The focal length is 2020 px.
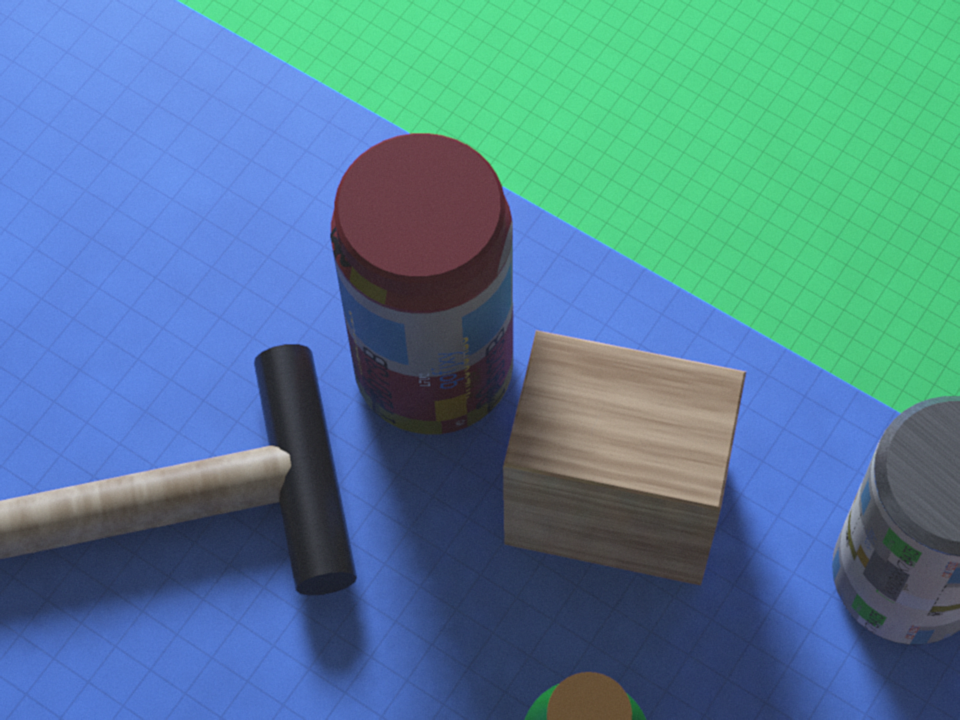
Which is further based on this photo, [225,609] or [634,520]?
[225,609]

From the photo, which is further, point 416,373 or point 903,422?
point 416,373

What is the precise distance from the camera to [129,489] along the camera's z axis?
875 millimetres

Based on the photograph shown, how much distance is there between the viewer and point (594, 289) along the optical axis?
94.0cm

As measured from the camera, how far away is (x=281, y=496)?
87.9 centimetres

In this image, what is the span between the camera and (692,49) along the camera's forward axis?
1.958 m

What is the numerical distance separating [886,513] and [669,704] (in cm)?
14.5

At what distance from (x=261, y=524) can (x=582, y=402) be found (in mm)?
169

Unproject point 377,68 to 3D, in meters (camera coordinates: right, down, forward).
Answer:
(-0.099, -0.282, 1.955)

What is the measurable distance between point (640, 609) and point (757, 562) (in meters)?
0.056

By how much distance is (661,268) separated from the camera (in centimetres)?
185.8

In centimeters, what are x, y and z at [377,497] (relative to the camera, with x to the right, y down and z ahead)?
(-4.6, 6.1, 89.9)

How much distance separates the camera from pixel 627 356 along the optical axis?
2.695 ft

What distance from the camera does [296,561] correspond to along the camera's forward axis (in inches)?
34.03

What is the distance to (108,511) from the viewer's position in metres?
0.872

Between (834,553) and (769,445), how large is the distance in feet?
0.198

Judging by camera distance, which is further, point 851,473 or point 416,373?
point 851,473
